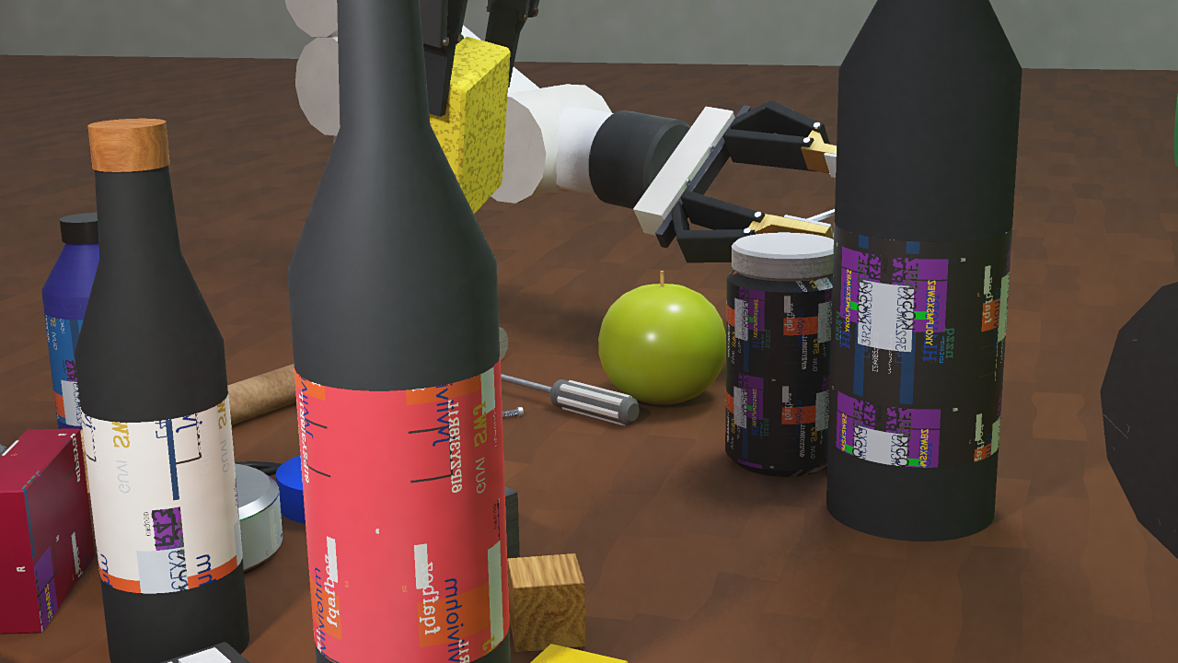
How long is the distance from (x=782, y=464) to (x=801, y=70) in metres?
2.24

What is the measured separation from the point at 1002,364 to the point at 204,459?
395 mm

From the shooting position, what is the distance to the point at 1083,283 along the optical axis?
125.3 centimetres

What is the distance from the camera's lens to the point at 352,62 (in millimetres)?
507

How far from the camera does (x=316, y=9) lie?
1.19 meters

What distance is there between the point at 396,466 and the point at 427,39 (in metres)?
0.30

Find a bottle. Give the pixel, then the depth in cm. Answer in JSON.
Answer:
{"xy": [155, 418], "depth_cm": 59.3}

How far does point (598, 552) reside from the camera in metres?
0.74

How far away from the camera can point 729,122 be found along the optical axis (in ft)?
3.46

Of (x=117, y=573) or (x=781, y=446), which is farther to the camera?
(x=781, y=446)

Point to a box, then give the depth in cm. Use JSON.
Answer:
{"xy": [41, 527], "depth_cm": 66.9}

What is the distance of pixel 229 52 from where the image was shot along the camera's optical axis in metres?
3.45

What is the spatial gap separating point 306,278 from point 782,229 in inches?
20.17

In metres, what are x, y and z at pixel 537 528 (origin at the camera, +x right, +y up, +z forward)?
(-0.027, -0.103, 0.771)

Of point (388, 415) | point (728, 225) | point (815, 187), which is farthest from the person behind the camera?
point (815, 187)

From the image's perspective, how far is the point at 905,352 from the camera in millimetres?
722

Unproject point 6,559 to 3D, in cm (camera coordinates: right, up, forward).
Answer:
(-25.9, -10.1, 65.6)

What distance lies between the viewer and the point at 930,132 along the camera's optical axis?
0.69 m
